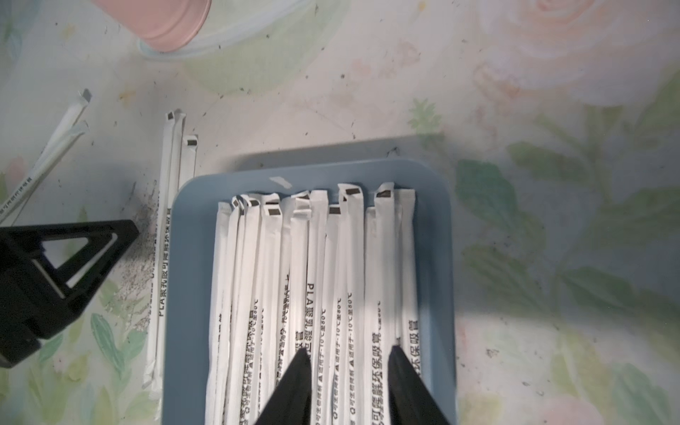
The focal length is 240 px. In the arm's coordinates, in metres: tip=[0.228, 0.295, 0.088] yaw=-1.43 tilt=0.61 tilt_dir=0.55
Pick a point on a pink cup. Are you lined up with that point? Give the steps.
Pink cup: pixel (166, 22)
Where the gripper would land if lowered straight down: (372, 309)
Error right in the image ≈ -0.183 m
Error up in the image ≈ 0.227 m
Image right, in the arm's axes = (cos(yaw), sin(yaw)) = (cos(-1.43), sin(-1.43)) = (0.140, -0.990)
Image up, in the arm's axes = (-sin(yaw), cos(yaw)) = (0.990, 0.140)
Move = error right × image right + error up × image up = -0.183 × (0.140, -0.990) + 0.227 × (0.990, 0.140) = (0.199, 0.213) m
Goal = tip + move = (0.228, 0.295) + (0.199, 0.213) = (0.427, 0.508) m
Length of the move = √(0.199² + 0.213²) = 0.291 m
Lined up (within 0.02 m)? 0.291 ≥ 0.02, so no
